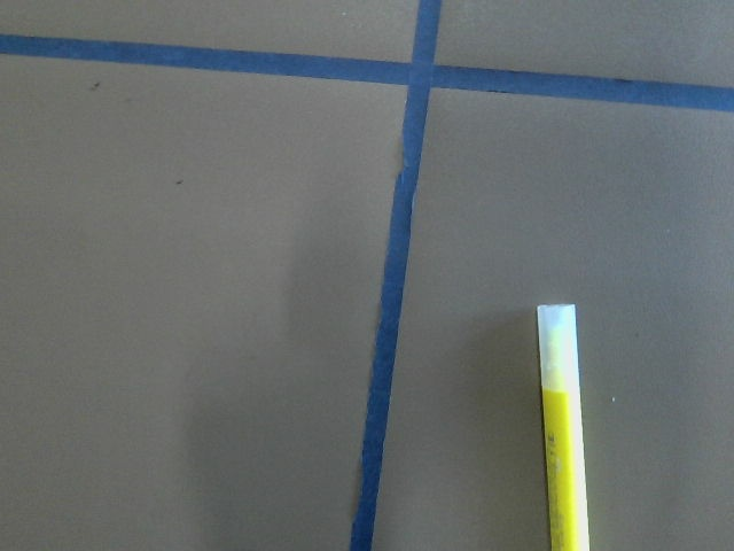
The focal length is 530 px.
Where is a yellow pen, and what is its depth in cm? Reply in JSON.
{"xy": [561, 436], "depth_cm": 23.0}
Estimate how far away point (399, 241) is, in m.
0.245
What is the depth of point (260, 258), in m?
0.253
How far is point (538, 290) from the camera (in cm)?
23.8
